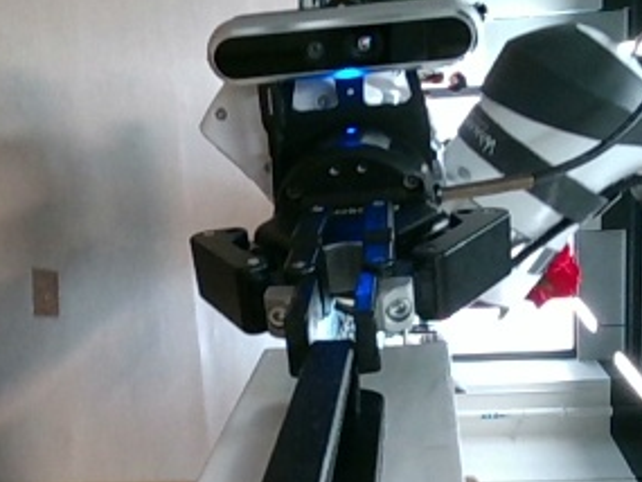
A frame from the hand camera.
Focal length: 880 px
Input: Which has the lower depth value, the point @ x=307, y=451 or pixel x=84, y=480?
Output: the point @ x=307, y=451
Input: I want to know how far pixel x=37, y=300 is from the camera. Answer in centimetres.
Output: 42.1cm
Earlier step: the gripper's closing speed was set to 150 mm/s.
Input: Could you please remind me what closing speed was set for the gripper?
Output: The closing speed was set to 150 mm/s.
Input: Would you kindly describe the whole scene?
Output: A black robotic gripper with blue-lit parts is in the middle of the view, with a camera module mounted above it and a long dark object reaching toward the bottom edge. A white and dark grey robot arm is on the right, near a red item and bright lights. On the left is a plain pale wall with a small brownish plate on it.
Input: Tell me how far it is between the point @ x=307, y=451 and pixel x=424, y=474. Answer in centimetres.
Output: 5.9cm
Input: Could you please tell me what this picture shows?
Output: It shows a black robotic gripper with a silver-edged camera module above it, holding or touching a long dark object, with a pale wall behind.
